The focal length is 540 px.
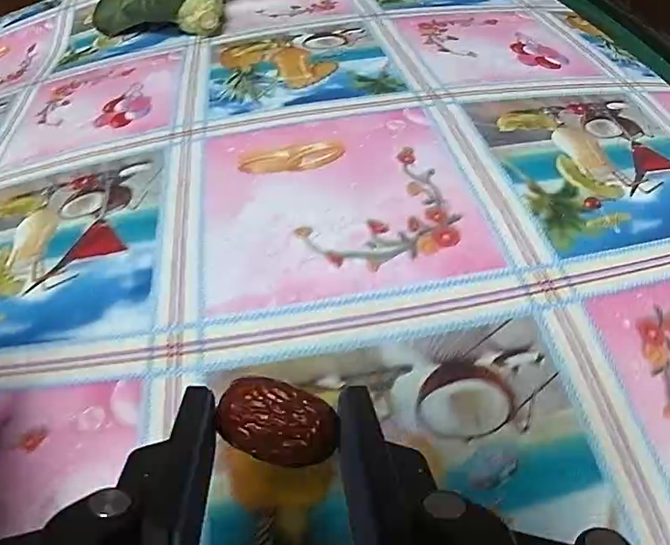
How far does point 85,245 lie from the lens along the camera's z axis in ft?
0.74

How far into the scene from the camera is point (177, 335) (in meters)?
0.19

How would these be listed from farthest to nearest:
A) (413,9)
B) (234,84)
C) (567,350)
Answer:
(413,9), (234,84), (567,350)

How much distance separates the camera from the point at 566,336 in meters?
0.18

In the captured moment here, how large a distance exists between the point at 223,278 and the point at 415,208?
0.09 m

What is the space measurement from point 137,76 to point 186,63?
0.04 m

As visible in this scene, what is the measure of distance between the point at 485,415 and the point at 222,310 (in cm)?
10.0

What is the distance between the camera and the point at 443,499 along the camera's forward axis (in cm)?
8.0

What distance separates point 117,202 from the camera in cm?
24.4

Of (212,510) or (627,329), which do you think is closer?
(212,510)

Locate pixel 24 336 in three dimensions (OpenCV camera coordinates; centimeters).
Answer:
(-12.4, 2.6, 19.1)

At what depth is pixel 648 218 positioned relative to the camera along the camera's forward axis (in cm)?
21.5

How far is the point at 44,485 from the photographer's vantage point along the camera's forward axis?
14.6 cm

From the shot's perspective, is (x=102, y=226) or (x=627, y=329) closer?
(x=627, y=329)

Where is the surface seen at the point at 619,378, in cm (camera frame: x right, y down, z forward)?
(9.8, 3.5, 16.3)

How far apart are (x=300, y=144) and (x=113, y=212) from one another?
0.323 ft

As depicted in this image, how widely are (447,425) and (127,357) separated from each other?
4.43 inches

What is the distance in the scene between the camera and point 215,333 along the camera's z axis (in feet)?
0.62

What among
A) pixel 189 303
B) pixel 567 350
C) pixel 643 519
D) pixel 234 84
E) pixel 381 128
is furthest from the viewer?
pixel 234 84

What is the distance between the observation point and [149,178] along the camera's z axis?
256mm

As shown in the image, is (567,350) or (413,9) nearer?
(567,350)

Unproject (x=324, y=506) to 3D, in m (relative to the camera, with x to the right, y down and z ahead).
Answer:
(-0.002, 0.066, 0.143)

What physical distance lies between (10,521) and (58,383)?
0.06 metres
